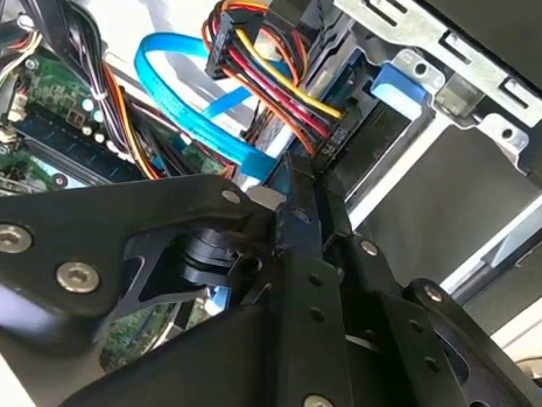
Q1. Is point column 274, row 342 nearer the camera than the spot at column 393, row 85, or is it the reverse?
A1. Point column 274, row 342

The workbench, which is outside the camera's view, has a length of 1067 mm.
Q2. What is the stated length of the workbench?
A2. 1067 mm.

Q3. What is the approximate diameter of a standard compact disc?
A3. A standard compact disc is approximately 12 centimetres in diameter.

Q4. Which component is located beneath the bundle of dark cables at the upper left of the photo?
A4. A green circuit board lies beneath the bundle of dark cables.

Q5. Report the depth value at point column 402, row 313.
A5. Around 98 mm

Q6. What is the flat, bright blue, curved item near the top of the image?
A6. A flat blue cable.

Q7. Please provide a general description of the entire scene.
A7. A black mechanical gripper extends over the open interior of what appears to be a desktop computer. Inside are a green circuit board, multicoloured wires, a curved blue cable and metal framework.

Q8. what is distance of point column 378, row 173 to the camera
A8. Around 164 mm

